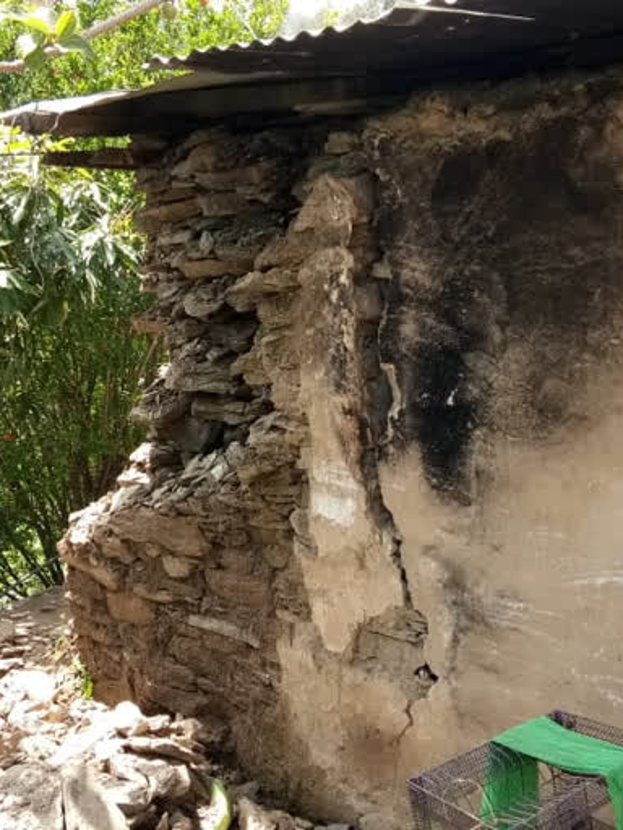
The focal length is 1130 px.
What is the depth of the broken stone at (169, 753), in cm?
395.9
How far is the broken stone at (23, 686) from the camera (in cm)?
519.9
